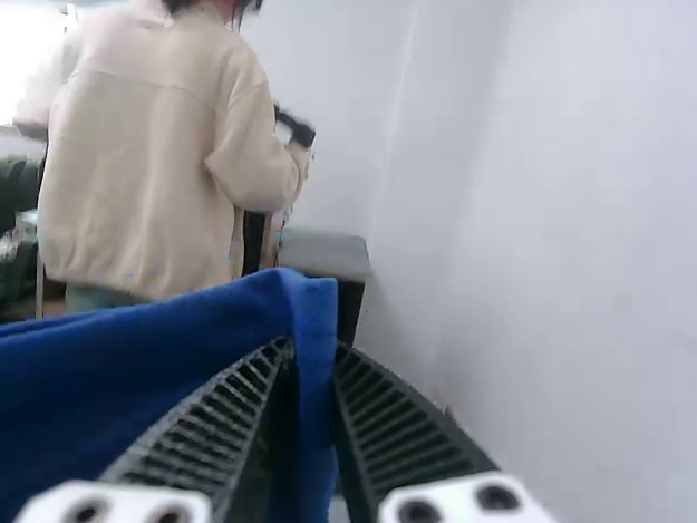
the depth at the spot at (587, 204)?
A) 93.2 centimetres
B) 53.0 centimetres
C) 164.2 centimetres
A
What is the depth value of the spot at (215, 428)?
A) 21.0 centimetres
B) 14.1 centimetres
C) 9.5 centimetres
C
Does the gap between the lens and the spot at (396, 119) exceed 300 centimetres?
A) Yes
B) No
B
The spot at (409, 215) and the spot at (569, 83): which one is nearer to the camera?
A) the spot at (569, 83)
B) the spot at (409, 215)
A
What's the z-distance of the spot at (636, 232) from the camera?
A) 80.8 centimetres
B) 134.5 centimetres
A
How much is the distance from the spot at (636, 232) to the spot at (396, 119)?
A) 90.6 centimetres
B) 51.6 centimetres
A
